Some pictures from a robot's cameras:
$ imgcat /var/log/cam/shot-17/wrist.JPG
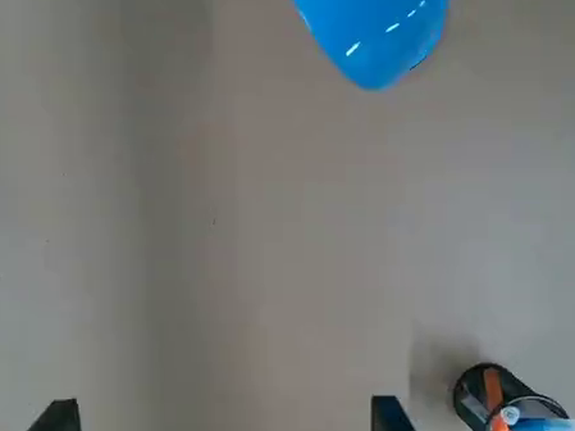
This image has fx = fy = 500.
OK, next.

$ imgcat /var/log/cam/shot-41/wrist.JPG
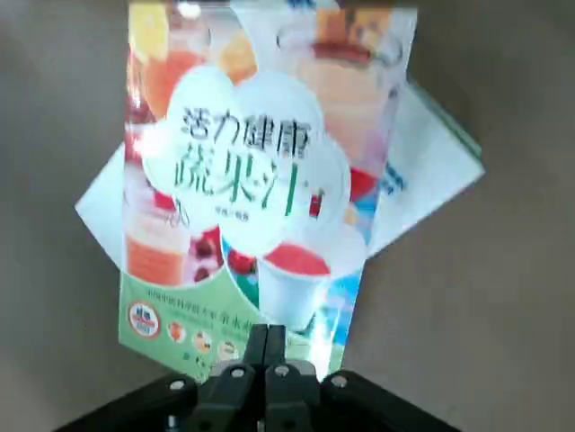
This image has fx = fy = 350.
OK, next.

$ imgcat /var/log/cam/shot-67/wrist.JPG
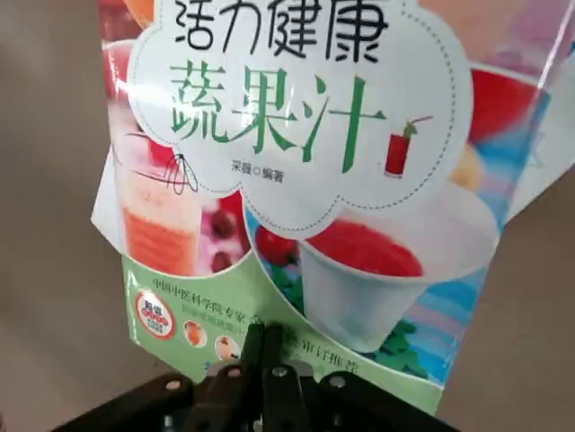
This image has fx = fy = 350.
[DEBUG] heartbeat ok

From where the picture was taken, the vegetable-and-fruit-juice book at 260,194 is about 0.131 meters away.
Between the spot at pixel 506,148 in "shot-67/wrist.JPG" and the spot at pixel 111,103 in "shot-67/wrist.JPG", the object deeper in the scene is the spot at pixel 111,103 in "shot-67/wrist.JPG".
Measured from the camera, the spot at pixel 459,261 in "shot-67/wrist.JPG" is 0.109 meters away.
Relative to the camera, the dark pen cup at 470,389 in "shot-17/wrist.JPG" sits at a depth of 0.581 meters.
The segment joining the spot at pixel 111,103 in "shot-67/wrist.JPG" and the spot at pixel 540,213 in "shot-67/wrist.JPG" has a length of 0.186 meters.
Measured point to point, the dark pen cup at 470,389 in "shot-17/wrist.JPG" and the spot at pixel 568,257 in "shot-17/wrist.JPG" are 0.192 meters apart.
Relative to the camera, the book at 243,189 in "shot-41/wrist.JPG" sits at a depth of 0.210 meters.
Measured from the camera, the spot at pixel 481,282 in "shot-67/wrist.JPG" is 0.109 meters away.
